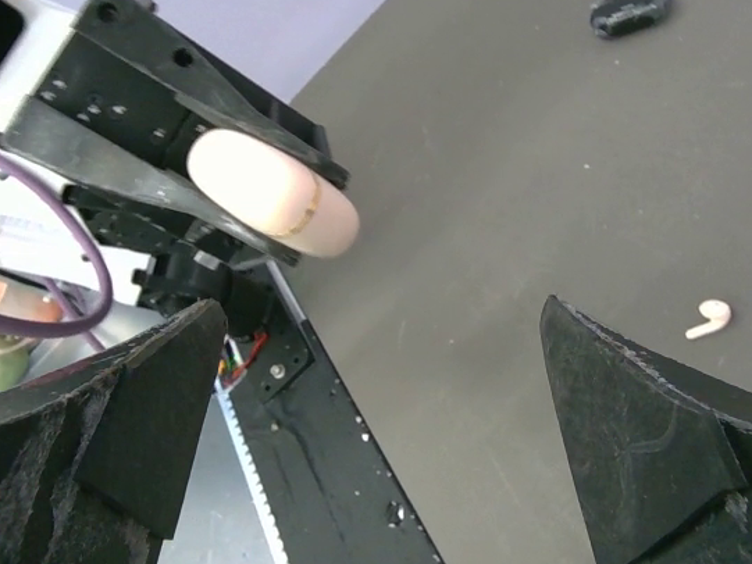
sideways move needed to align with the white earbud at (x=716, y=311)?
212 mm to the right

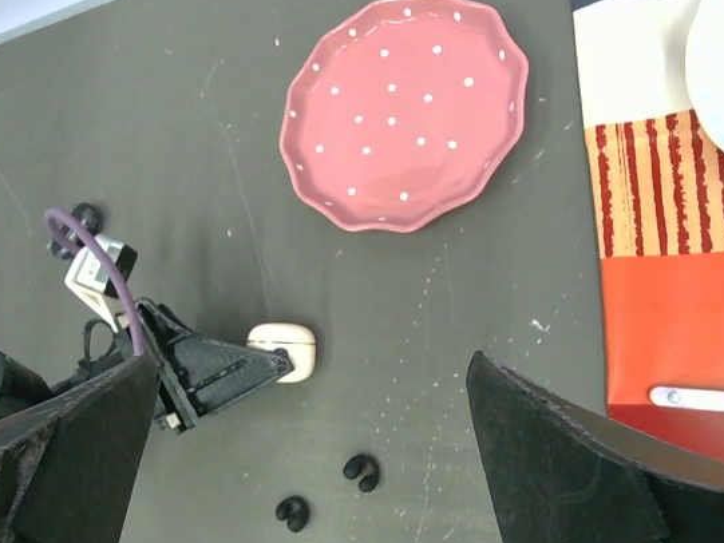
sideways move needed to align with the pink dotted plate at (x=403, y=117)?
66 mm to the right

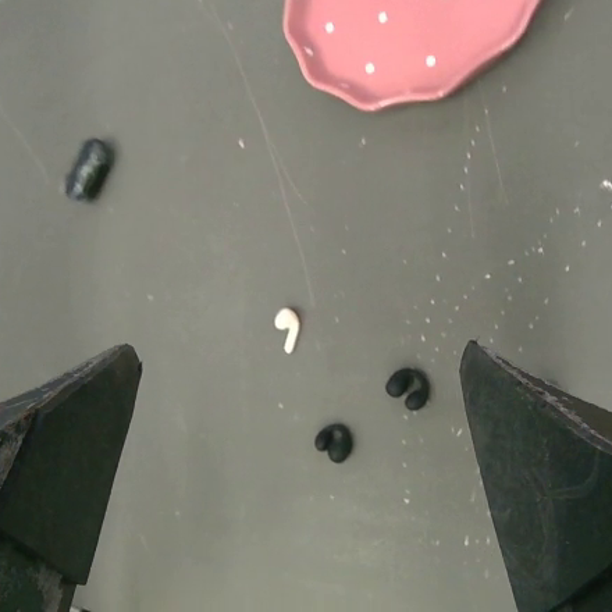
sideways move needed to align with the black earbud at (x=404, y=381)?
61 mm to the right

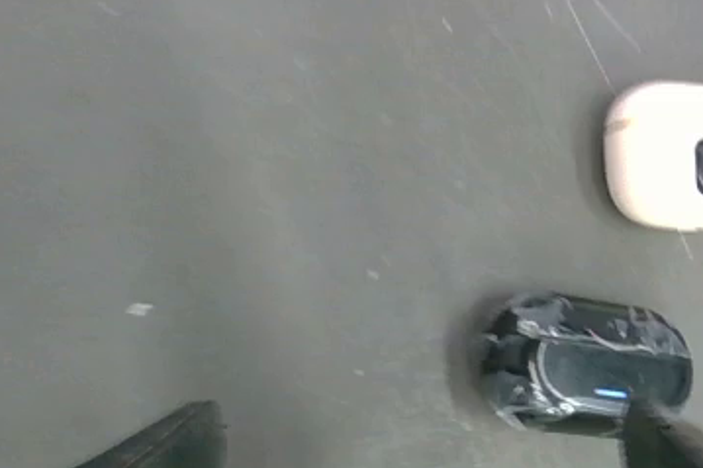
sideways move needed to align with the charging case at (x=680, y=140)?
78 mm to the right

